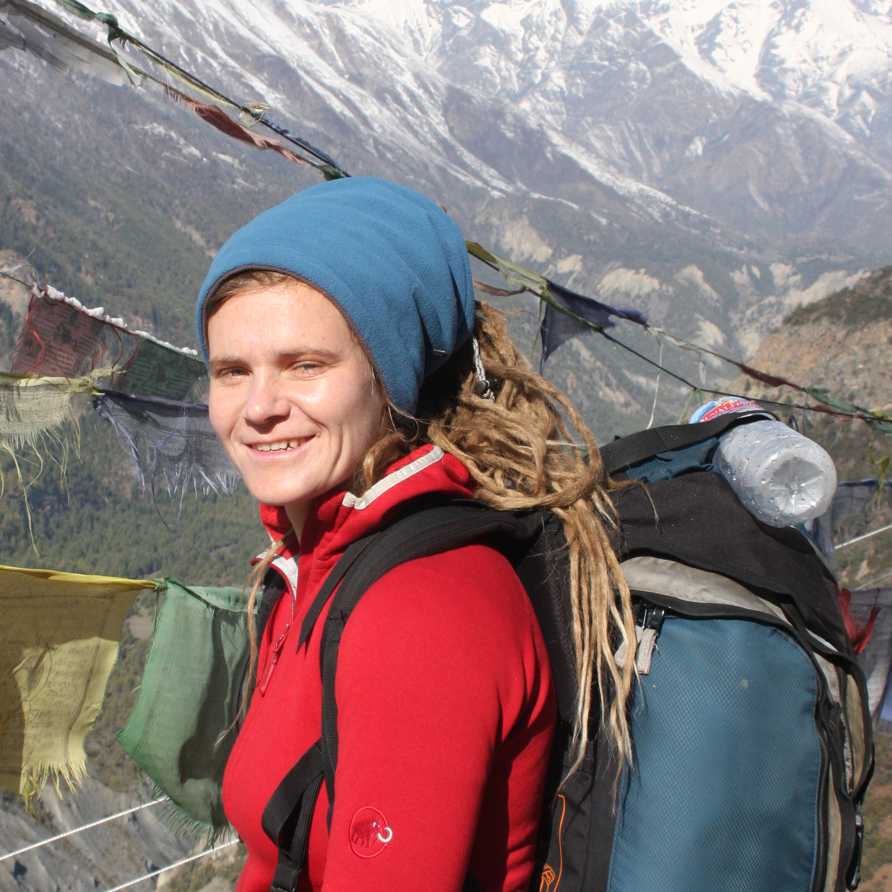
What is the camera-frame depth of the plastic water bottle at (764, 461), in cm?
148.8
